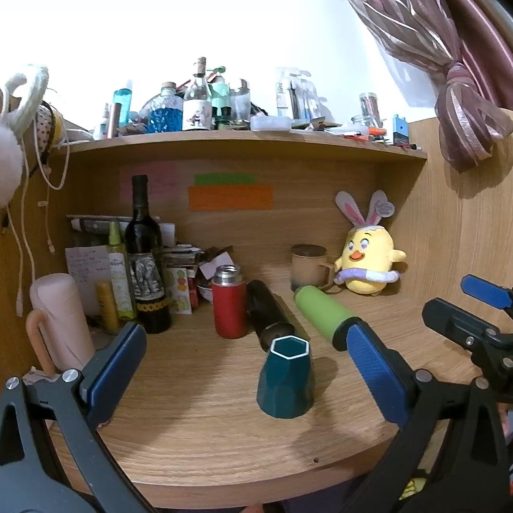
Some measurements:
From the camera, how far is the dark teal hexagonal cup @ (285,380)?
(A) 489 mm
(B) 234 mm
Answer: (B)
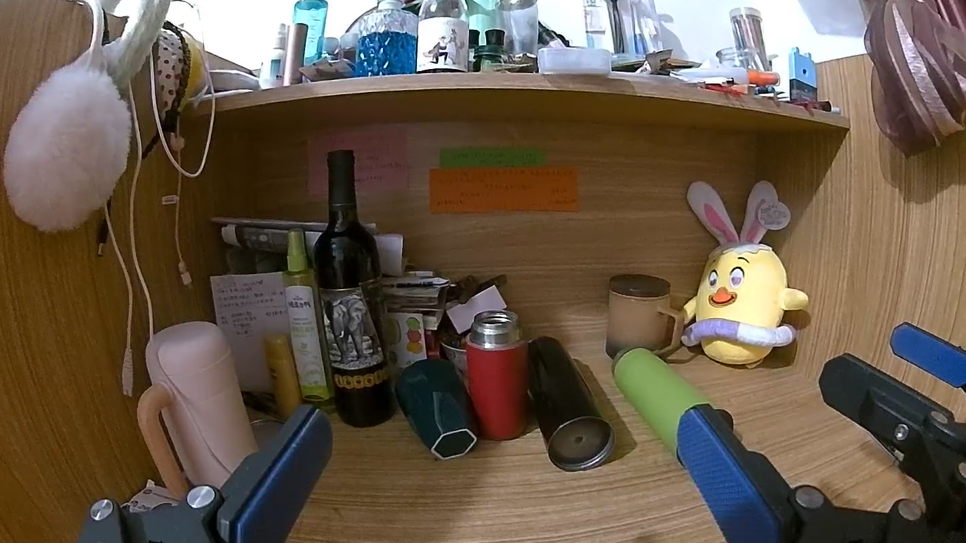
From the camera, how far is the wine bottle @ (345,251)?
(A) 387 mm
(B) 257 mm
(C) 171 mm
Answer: (A)
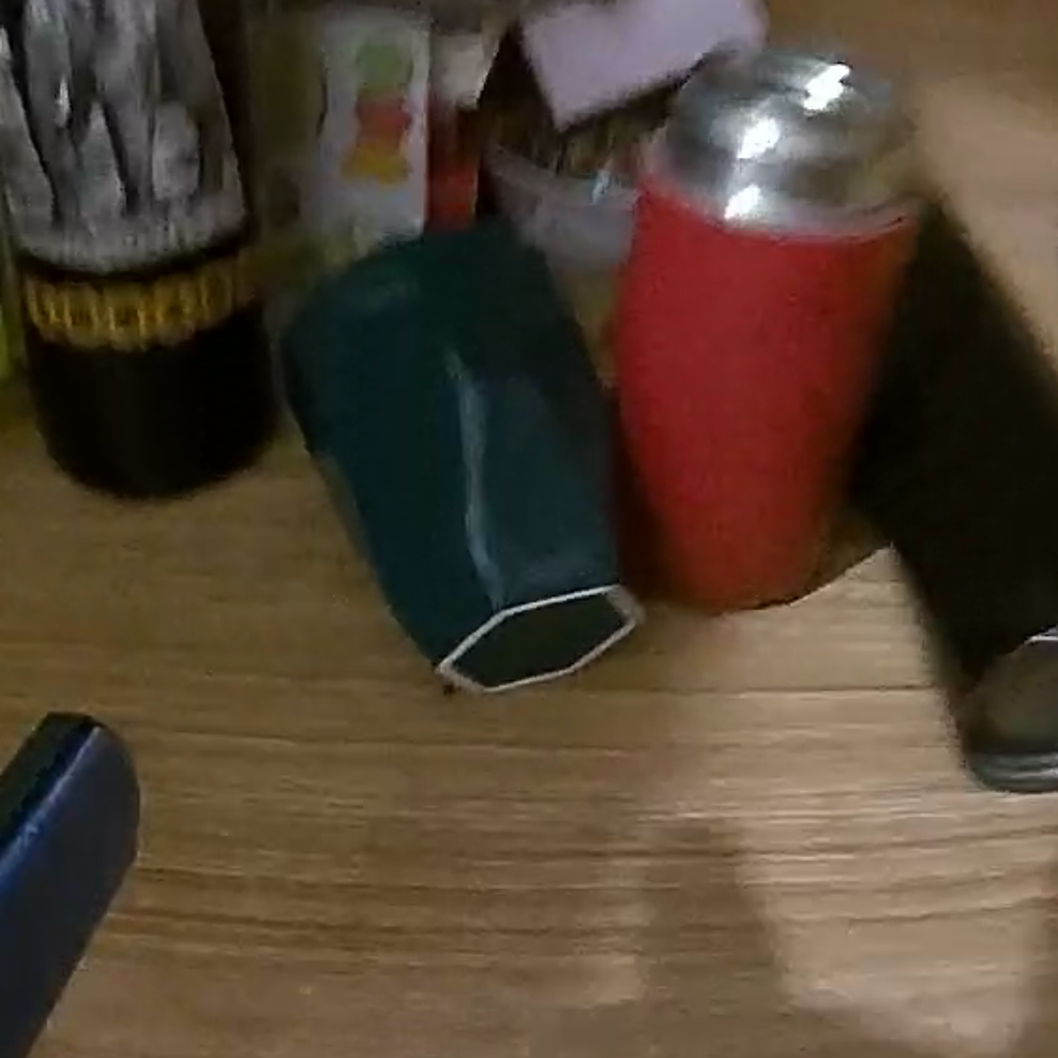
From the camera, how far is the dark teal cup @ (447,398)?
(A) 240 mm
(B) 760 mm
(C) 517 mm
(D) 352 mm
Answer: (A)
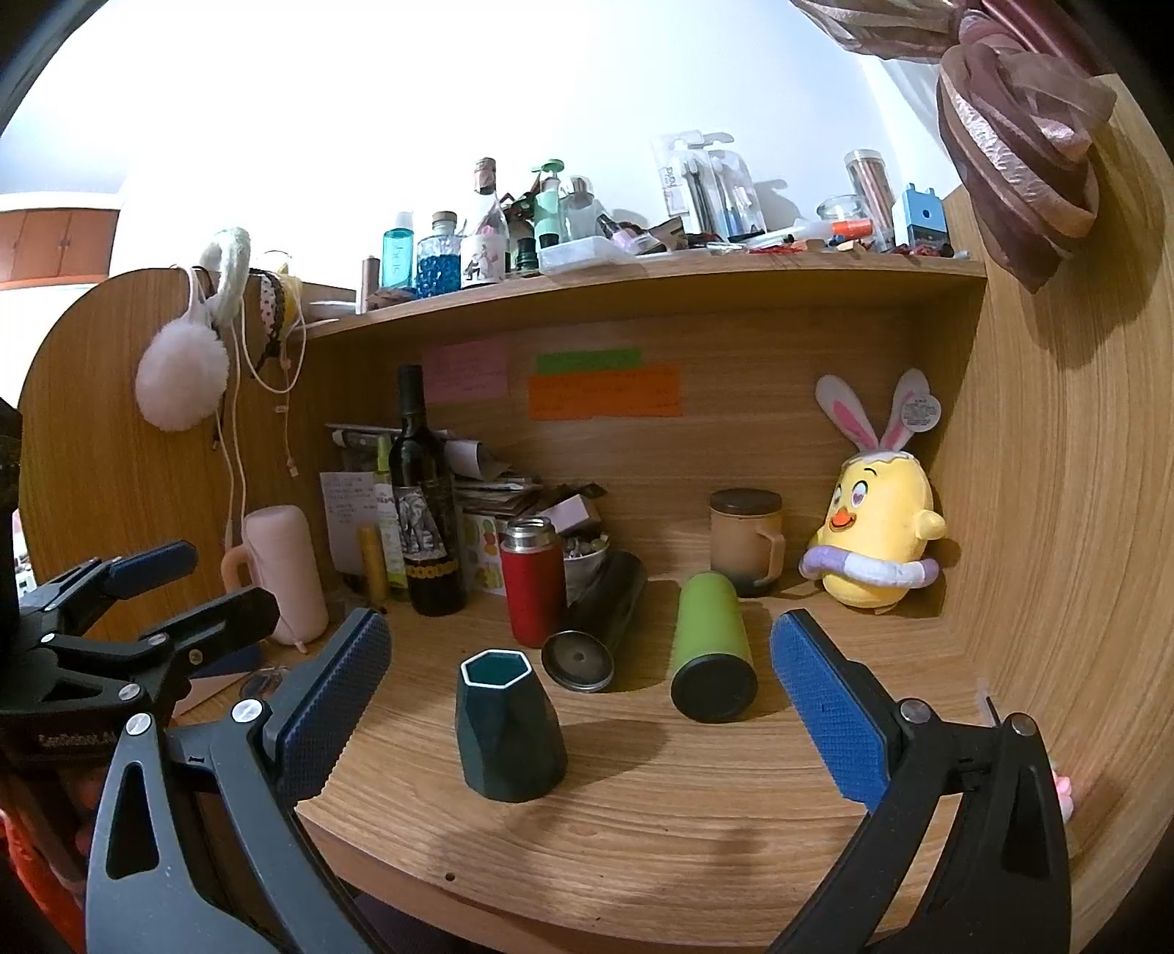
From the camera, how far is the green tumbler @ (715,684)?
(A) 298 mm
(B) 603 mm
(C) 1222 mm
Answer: (A)
